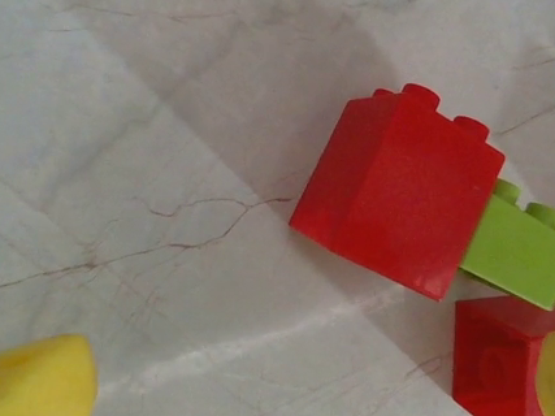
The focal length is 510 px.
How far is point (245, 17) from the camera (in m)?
0.130
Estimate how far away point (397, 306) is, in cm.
15.0
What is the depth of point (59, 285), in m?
0.120
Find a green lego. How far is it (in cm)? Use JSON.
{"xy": [519, 254], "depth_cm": 12.4}
